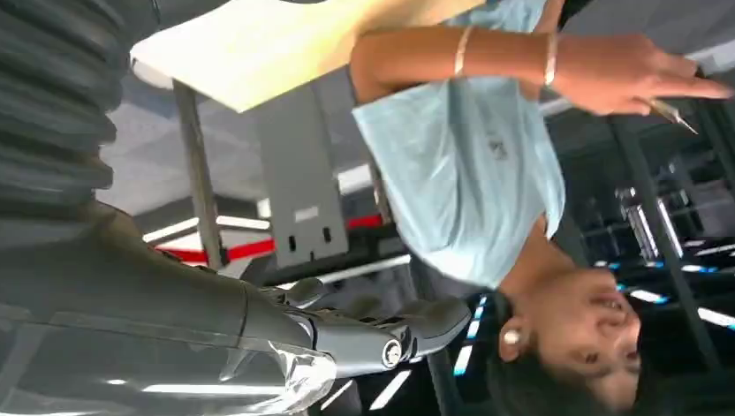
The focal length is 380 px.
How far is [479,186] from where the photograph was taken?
550mm

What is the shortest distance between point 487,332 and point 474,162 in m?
3.021

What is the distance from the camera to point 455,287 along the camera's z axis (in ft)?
10.822

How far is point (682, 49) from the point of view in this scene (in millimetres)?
2796

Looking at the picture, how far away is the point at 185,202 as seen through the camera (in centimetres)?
300.6

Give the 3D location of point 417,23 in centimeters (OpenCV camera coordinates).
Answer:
(7.1, -26.1, 54.0)

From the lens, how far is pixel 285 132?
1159 mm

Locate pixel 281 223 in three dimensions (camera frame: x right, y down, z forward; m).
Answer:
(-0.240, 0.044, 1.068)

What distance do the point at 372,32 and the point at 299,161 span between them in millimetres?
651

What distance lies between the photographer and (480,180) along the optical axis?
55.1 cm

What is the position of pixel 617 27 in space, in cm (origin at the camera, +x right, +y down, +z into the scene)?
(151.9, -109.4, 230.3)

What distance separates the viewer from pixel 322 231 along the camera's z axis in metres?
1.050

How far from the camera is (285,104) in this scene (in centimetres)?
119.3

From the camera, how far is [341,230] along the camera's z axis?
1049mm
